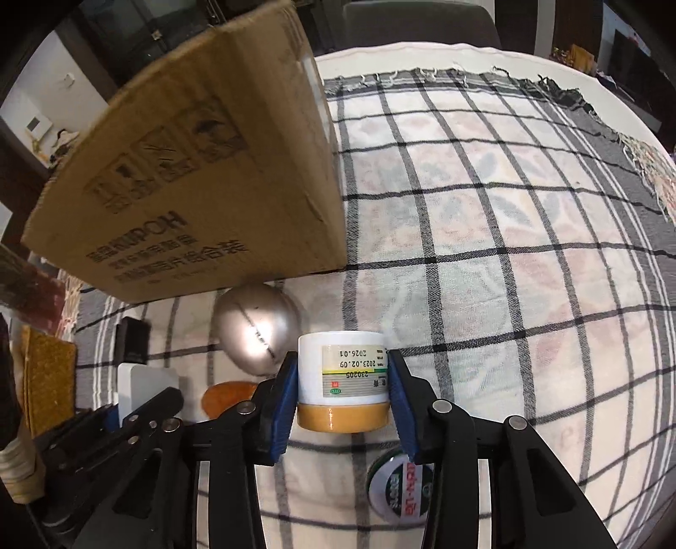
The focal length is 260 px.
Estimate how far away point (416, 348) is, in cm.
14.3
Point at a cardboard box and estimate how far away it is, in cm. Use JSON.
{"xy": [203, 182], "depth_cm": 8.2}
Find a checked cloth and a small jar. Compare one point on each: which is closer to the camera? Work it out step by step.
Checked cloth: pixel (512, 250), depth ≈ 15.0 cm
Small jar: pixel (343, 395), depth ≈ 8.7 cm
Depths: 8.7 < 15.0
Closer to the camera: small jar
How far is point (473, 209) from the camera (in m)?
0.17
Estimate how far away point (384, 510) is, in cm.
9.8
